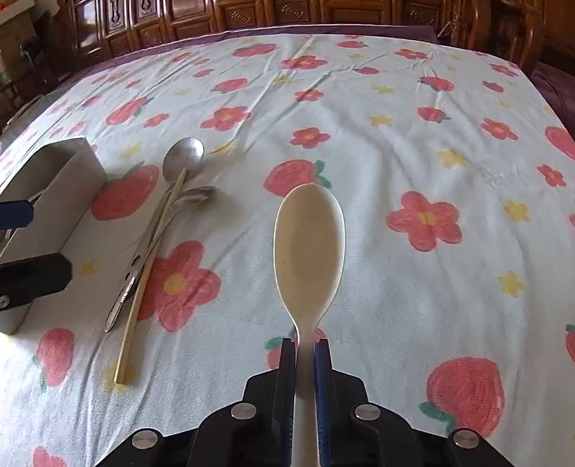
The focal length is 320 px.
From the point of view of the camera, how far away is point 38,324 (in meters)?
0.200

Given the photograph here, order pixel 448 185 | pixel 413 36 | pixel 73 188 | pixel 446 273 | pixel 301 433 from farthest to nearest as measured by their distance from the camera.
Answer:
pixel 413 36
pixel 73 188
pixel 448 185
pixel 446 273
pixel 301 433

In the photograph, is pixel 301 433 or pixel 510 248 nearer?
pixel 301 433

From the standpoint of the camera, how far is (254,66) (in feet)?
1.465

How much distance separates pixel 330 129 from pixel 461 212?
0.149 metres

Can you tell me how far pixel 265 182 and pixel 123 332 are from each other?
0.518 feet

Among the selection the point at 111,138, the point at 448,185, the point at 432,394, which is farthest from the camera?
the point at 111,138

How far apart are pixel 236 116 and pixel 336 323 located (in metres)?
0.264

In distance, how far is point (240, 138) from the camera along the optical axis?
307 mm

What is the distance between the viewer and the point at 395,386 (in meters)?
0.145

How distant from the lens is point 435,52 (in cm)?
44.9

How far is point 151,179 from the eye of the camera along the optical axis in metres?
0.288

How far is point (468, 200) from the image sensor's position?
220 mm

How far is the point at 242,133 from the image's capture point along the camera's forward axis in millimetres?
314

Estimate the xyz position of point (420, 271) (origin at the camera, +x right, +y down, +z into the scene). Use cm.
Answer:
(8.3, 2.2, 18.7)

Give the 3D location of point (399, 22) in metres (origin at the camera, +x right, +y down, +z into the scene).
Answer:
(0.393, -0.796, 0.934)

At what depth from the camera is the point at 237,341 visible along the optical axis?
0.570 feet

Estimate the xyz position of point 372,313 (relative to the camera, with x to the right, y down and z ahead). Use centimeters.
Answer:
(4.9, 4.6, 17.3)

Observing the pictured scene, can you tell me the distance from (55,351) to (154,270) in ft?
0.349

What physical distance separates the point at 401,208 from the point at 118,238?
0.229 m

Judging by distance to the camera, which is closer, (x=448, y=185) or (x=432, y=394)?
(x=432, y=394)

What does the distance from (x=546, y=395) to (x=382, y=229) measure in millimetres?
156

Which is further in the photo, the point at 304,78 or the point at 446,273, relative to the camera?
the point at 304,78
